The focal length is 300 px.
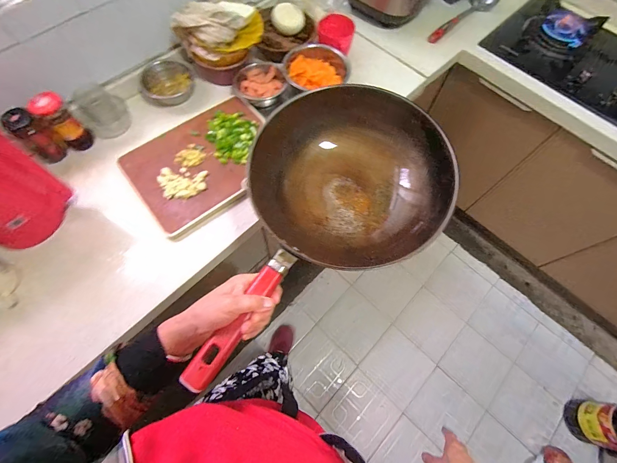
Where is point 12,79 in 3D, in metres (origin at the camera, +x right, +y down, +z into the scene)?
(-0.740, -0.379, 0.755)

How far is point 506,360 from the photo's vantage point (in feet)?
4.544

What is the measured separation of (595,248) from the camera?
50.47 inches

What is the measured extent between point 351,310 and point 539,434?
89.7 cm

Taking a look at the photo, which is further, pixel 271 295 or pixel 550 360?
pixel 550 360

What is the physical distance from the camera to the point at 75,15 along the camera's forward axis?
717 mm

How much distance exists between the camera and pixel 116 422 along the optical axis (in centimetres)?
34.4

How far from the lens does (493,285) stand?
1503mm

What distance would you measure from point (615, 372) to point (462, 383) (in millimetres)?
738

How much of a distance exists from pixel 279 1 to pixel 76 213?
895mm

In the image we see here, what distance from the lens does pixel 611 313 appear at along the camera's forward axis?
140.6cm

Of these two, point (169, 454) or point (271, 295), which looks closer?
point (169, 454)

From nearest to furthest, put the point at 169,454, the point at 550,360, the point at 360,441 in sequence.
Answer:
1. the point at 169,454
2. the point at 360,441
3. the point at 550,360

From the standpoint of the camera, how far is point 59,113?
0.738 meters

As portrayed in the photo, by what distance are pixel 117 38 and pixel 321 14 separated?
58.0 cm

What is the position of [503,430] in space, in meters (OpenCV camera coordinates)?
(0.803, 0.821, 1.243)

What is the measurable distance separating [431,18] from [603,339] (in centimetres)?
164.2

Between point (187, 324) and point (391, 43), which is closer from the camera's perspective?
point (187, 324)

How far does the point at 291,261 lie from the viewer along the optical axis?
0.432 meters

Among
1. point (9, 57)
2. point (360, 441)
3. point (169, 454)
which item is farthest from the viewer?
point (360, 441)

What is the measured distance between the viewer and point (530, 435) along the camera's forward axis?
123.0 cm

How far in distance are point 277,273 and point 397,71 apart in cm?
85.9

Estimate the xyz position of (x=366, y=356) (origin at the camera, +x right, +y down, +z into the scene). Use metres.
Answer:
(0.262, 0.565, 1.367)
